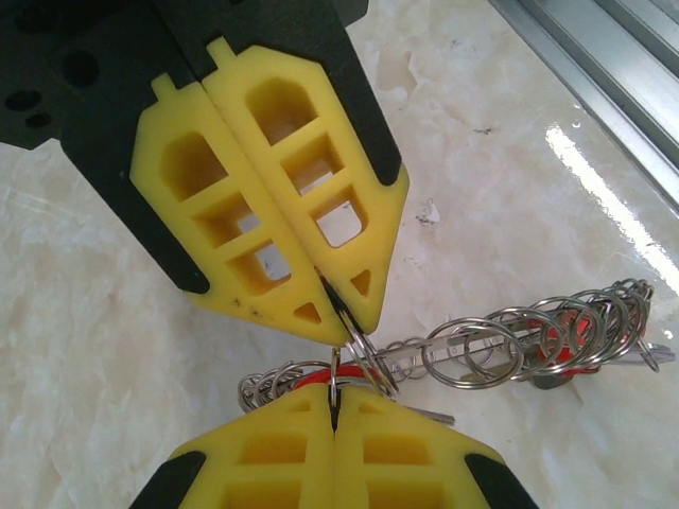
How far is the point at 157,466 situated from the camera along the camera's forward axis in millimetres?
284

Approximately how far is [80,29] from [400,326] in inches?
8.06

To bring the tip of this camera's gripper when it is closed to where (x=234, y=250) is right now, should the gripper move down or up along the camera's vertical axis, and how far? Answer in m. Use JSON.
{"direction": "up", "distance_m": 0.036}

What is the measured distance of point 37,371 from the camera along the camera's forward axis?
1.187ft

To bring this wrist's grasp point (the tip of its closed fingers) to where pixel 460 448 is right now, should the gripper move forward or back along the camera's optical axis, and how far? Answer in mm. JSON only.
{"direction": "back", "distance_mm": 28}

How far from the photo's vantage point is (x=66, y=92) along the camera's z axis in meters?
0.07

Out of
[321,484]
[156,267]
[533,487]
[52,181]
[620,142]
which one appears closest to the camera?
[321,484]

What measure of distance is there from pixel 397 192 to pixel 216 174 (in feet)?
0.13

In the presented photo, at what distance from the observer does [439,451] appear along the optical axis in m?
0.07

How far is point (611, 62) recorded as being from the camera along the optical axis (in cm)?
22.9

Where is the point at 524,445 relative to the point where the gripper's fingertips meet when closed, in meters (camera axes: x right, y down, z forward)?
(0.092, 0.056, 0.105)

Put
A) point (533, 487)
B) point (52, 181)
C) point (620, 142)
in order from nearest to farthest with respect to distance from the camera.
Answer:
1. point (533, 487)
2. point (620, 142)
3. point (52, 181)

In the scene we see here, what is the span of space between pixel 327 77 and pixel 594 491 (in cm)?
21.0

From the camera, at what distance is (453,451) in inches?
2.57

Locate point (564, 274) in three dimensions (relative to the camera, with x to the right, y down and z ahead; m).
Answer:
(0.118, 0.008, 0.211)

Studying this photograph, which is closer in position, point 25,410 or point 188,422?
point 188,422

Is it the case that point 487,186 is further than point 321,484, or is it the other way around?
point 487,186

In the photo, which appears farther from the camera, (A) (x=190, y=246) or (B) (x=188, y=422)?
(B) (x=188, y=422)

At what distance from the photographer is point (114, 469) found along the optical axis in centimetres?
29.9

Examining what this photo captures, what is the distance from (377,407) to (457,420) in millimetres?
155

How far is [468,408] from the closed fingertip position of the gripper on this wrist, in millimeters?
145

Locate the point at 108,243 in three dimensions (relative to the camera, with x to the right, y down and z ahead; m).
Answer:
(-0.198, -0.013, 0.367)

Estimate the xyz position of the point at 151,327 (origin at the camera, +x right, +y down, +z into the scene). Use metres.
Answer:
(-0.140, 0.053, 0.320)

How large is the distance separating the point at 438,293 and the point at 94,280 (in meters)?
0.30

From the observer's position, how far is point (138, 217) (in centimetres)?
7.7

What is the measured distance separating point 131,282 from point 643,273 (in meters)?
0.35

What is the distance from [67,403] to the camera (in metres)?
0.34
